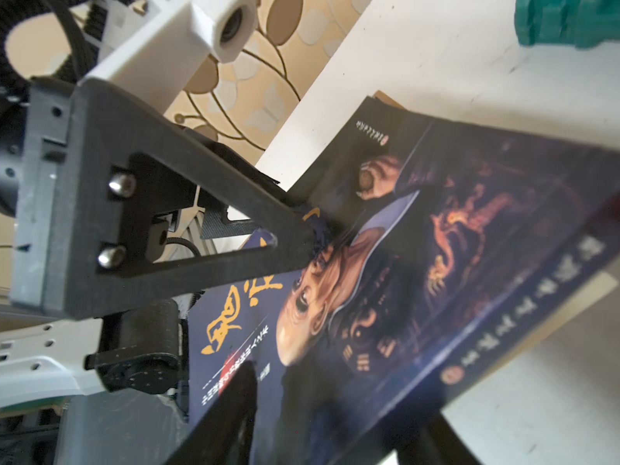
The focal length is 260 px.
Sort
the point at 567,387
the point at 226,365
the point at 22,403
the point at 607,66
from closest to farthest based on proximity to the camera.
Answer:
the point at 226,365, the point at 567,387, the point at 607,66, the point at 22,403

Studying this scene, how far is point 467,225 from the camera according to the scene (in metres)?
0.072

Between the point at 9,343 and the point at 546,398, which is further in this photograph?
the point at 9,343

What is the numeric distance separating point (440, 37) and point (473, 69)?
0.081m

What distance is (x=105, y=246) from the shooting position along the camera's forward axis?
0.098 meters

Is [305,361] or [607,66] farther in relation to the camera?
[607,66]

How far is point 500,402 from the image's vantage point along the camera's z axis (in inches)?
7.18

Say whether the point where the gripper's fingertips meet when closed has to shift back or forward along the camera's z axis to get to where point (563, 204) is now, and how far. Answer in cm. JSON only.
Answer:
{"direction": "back", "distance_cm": 4.1}

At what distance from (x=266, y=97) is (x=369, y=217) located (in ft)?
1.697

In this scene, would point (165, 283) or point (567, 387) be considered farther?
point (567, 387)

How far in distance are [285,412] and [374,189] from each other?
8.9cm

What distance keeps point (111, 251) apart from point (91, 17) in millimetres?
110

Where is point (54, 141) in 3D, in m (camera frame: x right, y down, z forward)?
(-0.083, -0.028, 0.087)

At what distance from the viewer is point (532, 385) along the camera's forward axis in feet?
0.574

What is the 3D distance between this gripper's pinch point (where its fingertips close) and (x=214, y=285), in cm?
5.2

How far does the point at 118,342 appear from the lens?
28.0 centimetres

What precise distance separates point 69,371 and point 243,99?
471mm

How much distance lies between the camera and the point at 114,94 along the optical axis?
8.4 centimetres

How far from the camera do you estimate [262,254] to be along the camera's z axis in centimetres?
10.9

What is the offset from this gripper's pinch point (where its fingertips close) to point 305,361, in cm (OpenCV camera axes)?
(-0.5, -0.5, 0.1)

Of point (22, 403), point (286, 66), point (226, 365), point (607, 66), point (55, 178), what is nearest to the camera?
point (55, 178)

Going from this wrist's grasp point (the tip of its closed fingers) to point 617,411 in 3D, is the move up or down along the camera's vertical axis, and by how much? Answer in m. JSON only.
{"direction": "down", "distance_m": 0.050}

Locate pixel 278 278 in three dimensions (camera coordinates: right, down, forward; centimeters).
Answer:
(-1.6, 2.2, 13.6)

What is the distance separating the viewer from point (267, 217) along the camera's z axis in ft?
0.341

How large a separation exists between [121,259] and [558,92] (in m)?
0.337

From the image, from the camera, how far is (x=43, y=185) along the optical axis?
0.087 m

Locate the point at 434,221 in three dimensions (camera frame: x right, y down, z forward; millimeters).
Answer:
(40, -4, 82)
